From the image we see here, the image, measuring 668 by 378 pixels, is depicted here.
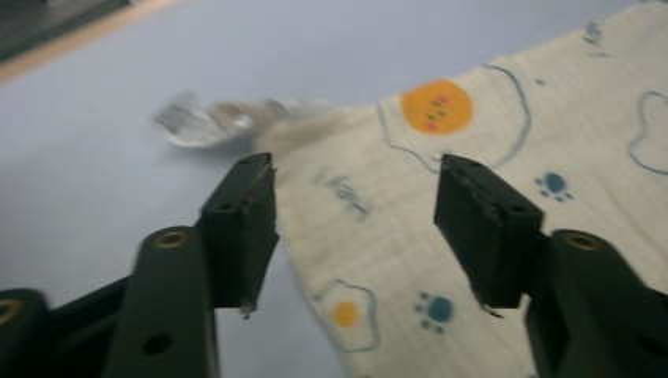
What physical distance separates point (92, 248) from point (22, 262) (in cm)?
3.1

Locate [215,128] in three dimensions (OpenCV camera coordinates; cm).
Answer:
(-6.4, -3.3, 18.5)

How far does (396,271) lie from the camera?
151 millimetres

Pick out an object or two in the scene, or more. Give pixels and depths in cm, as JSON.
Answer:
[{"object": "small crumpled white label", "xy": [192, 122], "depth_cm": 18.7}]

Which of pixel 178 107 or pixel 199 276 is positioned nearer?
pixel 199 276

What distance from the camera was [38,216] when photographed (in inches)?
6.59

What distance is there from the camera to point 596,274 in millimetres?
63

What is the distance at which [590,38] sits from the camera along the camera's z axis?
19.6 centimetres

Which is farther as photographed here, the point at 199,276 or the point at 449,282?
the point at 449,282

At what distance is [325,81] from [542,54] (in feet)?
0.409

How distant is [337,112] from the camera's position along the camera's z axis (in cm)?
18.5

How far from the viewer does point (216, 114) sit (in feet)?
0.618

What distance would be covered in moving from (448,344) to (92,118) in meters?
0.215

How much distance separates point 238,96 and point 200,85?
0.025 metres

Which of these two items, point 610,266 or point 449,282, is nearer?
point 610,266

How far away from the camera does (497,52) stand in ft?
0.641

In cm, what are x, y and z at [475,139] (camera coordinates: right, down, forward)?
(7.2, -2.6, 17.5)

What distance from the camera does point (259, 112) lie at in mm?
188
